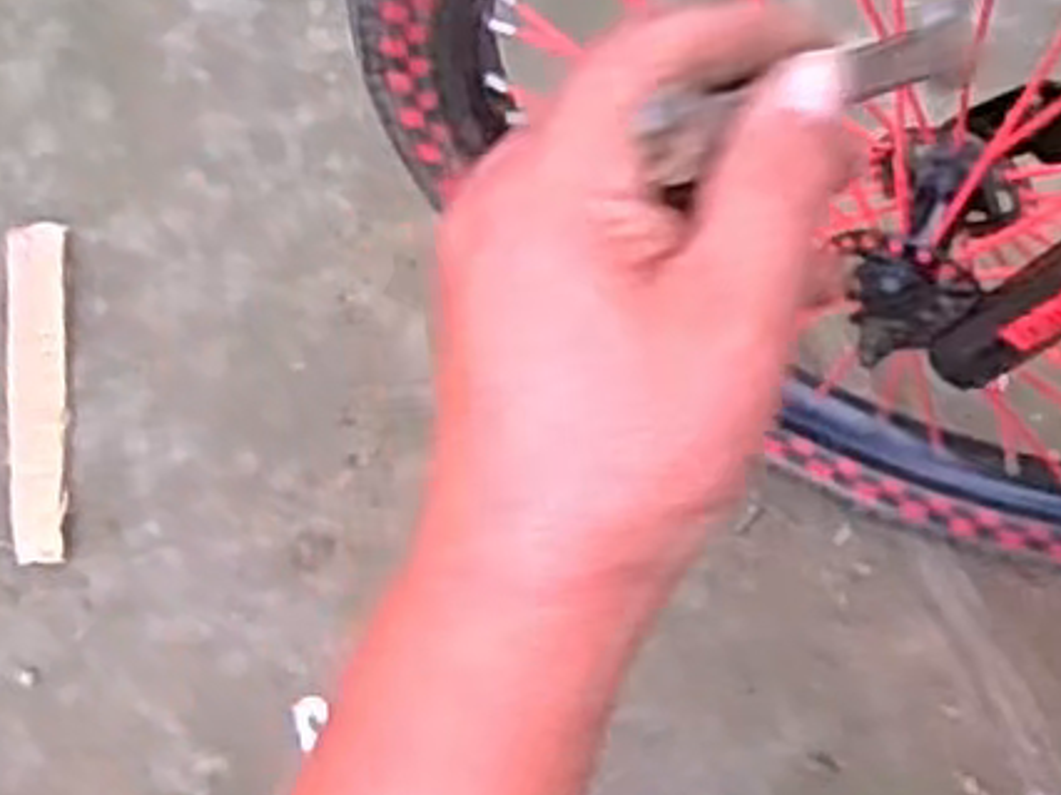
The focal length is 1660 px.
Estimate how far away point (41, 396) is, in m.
0.991
